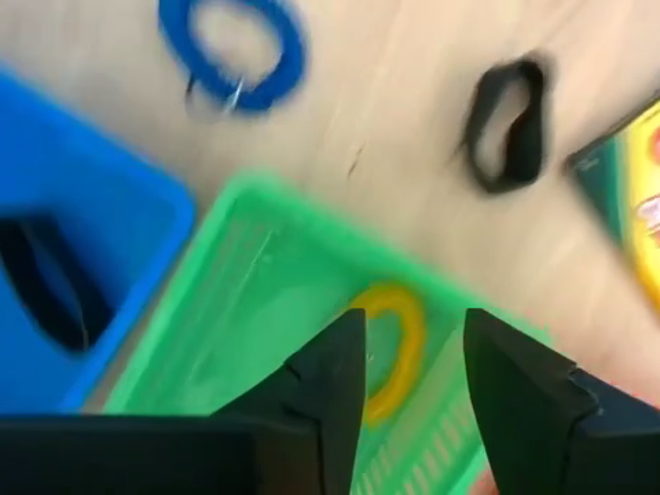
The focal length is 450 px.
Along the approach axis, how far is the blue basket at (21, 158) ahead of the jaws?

2.8in.

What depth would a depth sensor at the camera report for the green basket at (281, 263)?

7.2in.

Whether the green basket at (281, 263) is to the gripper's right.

No.

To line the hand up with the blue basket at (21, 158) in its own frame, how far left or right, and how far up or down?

Left: 5.6in, up: 1.2in.

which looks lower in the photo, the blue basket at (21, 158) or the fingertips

The fingertips.

